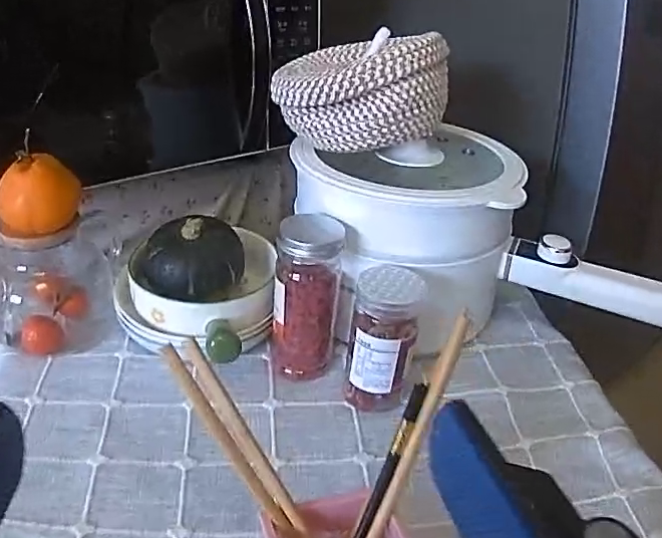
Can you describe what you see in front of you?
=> I see a table with a grey checked cloth, holding a white electric pot with a woven basket on top, two jars of red contents, and a dark green squash in a white bowl. On the left, an orange fruit or gourd sits on a glass jar with small orange-red fruits inside. Several sticks stand in a pink container in the foreground, and there is a black microwave behind.
Can you tell how far the spot at pixel column 288, row 280 is from the camera?
=> 20.8 inches.
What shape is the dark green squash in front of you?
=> It is round and slightly flattened.
What distance separates the microwave at column 121, row 78 from the spot at pixel column 512, row 344?
=> 19.8 inches.
how far away is the spot at pixel column 189, row 535 from the camera in this shot
=> 16.3 inches.
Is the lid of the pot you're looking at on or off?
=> On
